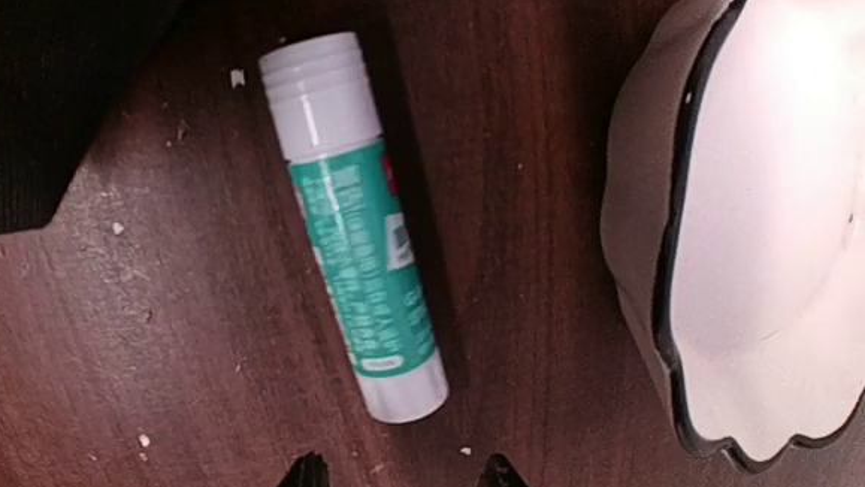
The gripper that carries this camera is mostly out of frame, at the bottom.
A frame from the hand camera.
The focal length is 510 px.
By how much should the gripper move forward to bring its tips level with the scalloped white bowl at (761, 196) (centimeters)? About 4.8 centimeters, forward only.
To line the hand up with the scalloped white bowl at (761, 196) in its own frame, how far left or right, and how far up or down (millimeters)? You'd move 103 millimeters right and 42 millimeters up.
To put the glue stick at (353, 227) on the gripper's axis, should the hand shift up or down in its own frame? The gripper should go up.
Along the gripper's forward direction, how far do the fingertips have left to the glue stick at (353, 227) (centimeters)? Close to 2.3 centimeters.
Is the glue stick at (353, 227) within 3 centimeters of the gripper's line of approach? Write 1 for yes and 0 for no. 0
